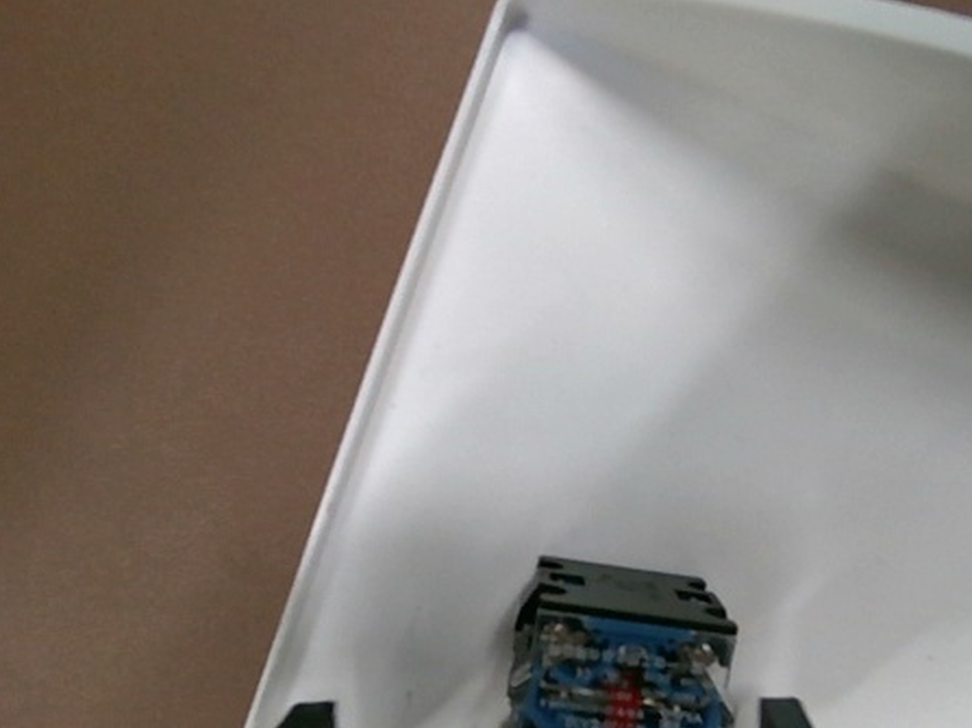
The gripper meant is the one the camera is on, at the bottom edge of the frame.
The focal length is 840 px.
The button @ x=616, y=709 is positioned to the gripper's right.
